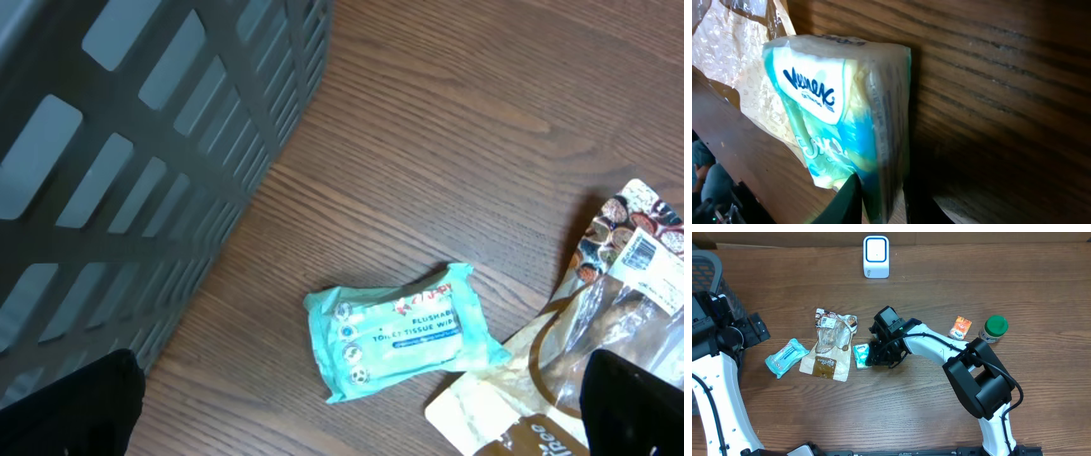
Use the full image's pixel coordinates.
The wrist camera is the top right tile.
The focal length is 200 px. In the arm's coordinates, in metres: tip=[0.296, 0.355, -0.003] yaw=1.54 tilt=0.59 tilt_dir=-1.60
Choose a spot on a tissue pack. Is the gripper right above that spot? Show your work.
Tissue pack: pixel (841, 106)
Going straight down, the gripper lands at: (889, 185)
Error right in the image: about -0.004 m
Error up in the image: about 0.046 m
Image right, in the arm's axes = (cos(yaw), sin(yaw)) = (cos(1.54), sin(1.54)) = (0.031, 1.000)
Image up, in the arm's axes = (-sin(yaw), cos(yaw)) = (-1.000, 0.031)
Move = error right * image right + error up * image up = -0.004 * (0.031, 1.000) + 0.046 * (-1.000, 0.031) = (-0.046, -0.003) m
New position = tip + move = (0.296, 0.355) + (-0.046, -0.003) = (0.250, 0.352) m
Distance to move = sqrt((-0.046)^2 + (-0.003)^2) = 0.046 m
Lined up (within 0.02 m)? 0.046 >= 0.02, so no
